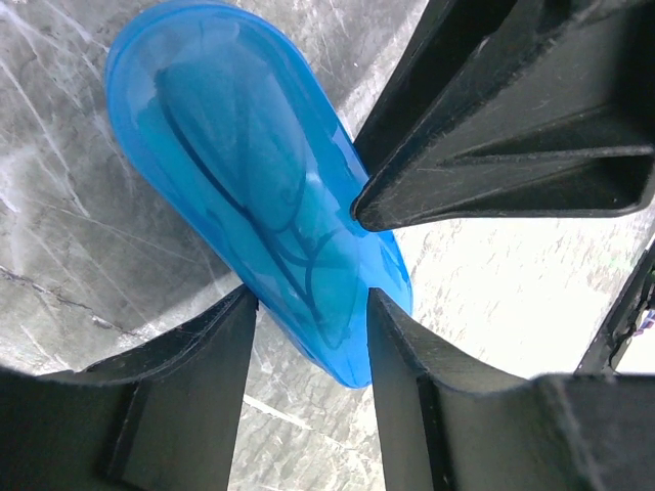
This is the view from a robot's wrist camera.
Query: How much is the distance from the point at (397, 427) to the point at (590, 217), in inches? Round it.
Result: Approximately 3 inches.
Query: From the camera, how far is the point at (288, 306), in inches? Round it.
Result: Depth: 5 inches.
Query: How far does the camera sit from the point at (529, 140), in inches? Round it.
Result: Its depth is about 4 inches.
Query: Find the depth of the point at (593, 53). Measure in inches. Round it.
Result: Depth: 3 inches.
Query: camera to the point at (590, 217) distance pls
Measure in inches. Round it.
Result: The camera is 5 inches from the point at (590, 217).
